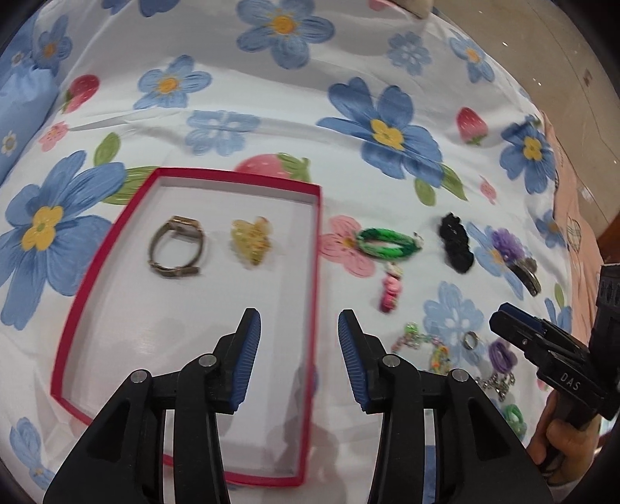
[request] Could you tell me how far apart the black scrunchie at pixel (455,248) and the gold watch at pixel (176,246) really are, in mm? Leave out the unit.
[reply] 336
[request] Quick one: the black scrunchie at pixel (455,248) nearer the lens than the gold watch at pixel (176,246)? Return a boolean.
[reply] False
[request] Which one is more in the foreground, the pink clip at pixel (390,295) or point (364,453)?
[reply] point (364,453)
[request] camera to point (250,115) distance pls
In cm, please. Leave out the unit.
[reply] 31.4
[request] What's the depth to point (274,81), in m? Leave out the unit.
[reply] 0.349
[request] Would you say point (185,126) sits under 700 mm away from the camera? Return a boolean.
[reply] True
